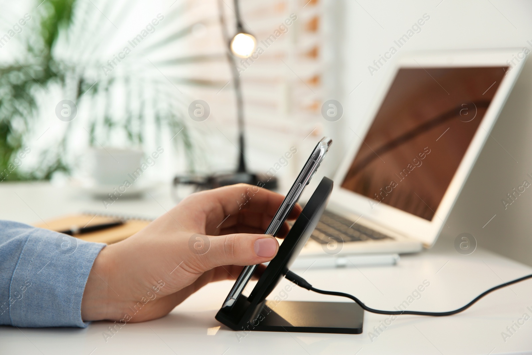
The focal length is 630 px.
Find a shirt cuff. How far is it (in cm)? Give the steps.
Position in the image: (52, 280)
Edges: (33, 326), (68, 236)
Size in pixels = √((68 − 33)² + (326 − 236)²) = 97 px
True size ≈ 7.5 cm
Distance from the camera = focal length × true size / size in pixels = 630 × 7.5 / 97 = 48.7 cm
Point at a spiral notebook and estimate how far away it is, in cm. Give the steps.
Position in the image: (97, 220)
Edges: (36, 224), (149, 223)
Size in pixels = √((149 − 36)² + (224 − 223)²) = 113 px
True size ≈ 12.9 cm
Distance from the camera = focal length × true size / size in pixels = 630 × 12.9 / 113 = 71.9 cm
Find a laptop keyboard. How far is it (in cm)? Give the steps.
Position in the image: (343, 230)
Edges: (316, 227), (392, 238)
Size in pixels = √((392 − 316)² + (238 − 227)²) = 77 px
True size ≈ 8.4 cm
Distance from the camera = focal length × true size / size in pixels = 630 × 8.4 / 77 = 68.7 cm
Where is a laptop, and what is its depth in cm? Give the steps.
Position in the image: (414, 151)
Edges: (339, 254), (487, 51)
Size in pixels = √((487 − 339)² + (254 − 51)²) = 251 px
True size ≈ 27.9 cm
Distance from the camera = focal length × true size / size in pixels = 630 × 27.9 / 251 = 70.0 cm
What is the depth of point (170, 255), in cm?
48.4
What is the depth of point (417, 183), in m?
0.70
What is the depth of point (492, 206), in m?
0.67
